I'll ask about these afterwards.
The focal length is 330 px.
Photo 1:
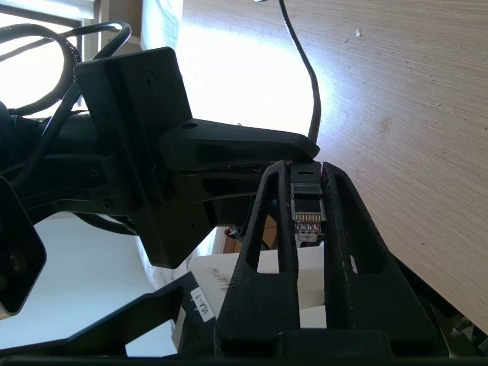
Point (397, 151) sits 14.4in from the camera.
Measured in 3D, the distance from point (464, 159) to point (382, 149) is 4.0in.
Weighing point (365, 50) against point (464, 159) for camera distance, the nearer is point (464, 159).
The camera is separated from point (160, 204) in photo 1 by 7.0in.
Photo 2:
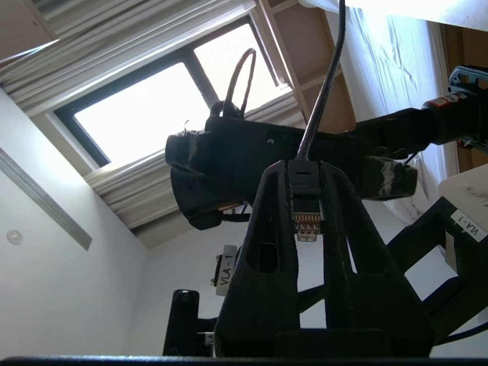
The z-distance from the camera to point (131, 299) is 132.2in.
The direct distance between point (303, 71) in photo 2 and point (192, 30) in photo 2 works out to 40.5in.
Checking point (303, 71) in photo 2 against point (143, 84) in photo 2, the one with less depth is point (303, 71) in photo 2.
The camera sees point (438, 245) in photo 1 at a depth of 12.7in.
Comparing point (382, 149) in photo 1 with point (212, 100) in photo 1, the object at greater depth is point (212, 100) in photo 1.
